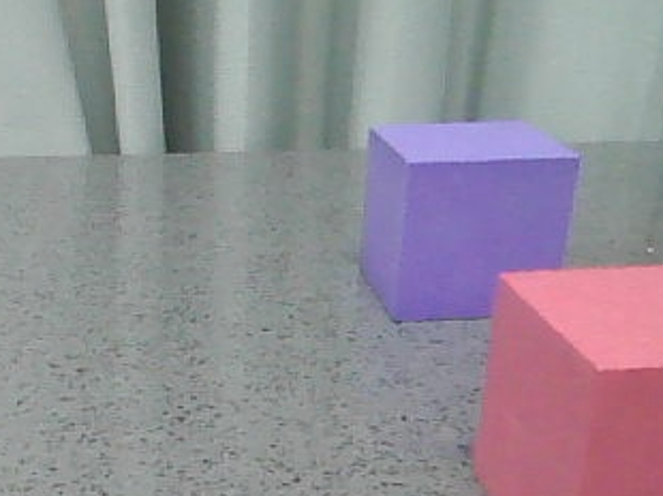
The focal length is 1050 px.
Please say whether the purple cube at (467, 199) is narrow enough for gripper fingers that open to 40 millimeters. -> No
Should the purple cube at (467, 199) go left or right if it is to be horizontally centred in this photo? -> Left
